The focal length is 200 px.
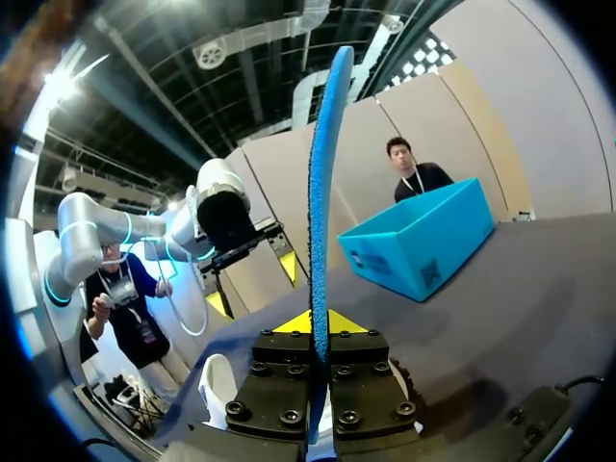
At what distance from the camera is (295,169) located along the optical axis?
171.9cm

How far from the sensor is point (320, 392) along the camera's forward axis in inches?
2.97

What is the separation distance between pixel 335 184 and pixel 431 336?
5.677ft

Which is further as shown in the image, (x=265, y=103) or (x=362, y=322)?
(x=265, y=103)

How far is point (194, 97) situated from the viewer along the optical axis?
10.078ft

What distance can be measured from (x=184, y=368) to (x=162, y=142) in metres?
5.175

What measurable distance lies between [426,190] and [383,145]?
67.7 centimetres

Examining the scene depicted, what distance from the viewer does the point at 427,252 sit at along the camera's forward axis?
1.071ft

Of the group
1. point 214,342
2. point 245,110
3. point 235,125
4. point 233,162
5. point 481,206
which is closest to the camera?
point 481,206

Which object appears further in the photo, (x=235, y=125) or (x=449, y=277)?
(x=235, y=125)

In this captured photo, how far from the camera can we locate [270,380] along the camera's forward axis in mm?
58

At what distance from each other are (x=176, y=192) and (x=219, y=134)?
2.449 meters

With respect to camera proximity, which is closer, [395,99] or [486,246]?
[486,246]

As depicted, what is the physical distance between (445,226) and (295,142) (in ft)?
5.616

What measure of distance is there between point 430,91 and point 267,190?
1912 millimetres

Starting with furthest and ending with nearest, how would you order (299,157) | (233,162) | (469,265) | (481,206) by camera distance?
(299,157), (233,162), (481,206), (469,265)

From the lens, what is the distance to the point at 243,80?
3.354 meters

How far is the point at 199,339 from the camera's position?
1588 millimetres

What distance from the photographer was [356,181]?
182.3 centimetres

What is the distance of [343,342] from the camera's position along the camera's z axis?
78 mm

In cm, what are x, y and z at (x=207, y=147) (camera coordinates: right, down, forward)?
(-347.5, -270.7, 502.6)

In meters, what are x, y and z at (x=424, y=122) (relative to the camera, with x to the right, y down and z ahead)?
(1.014, -1.122, 1.577)

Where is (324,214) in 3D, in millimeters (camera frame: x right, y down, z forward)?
(1, -9, 78)
